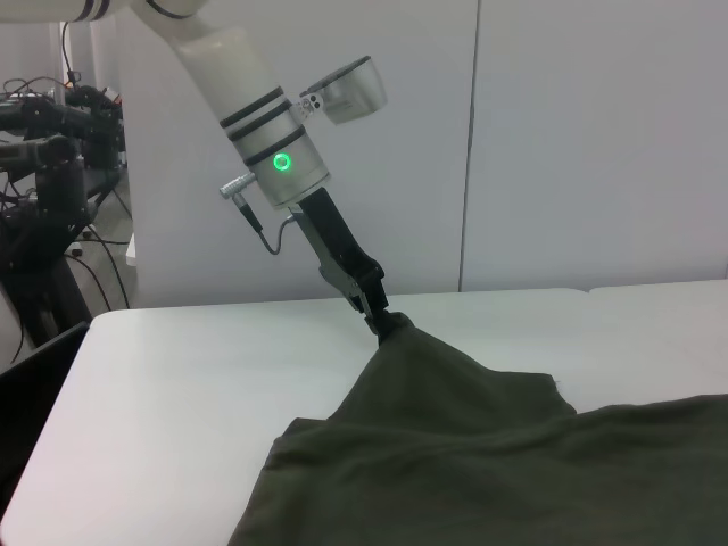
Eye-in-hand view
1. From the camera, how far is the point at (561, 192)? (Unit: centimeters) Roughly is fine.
88 cm
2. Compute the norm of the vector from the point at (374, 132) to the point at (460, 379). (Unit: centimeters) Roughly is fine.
35 cm
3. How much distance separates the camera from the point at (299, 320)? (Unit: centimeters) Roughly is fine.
77 cm
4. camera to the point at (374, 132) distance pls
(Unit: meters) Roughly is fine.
0.81 m
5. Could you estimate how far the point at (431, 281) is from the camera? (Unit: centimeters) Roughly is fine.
88 cm
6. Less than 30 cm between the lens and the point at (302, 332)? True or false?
False
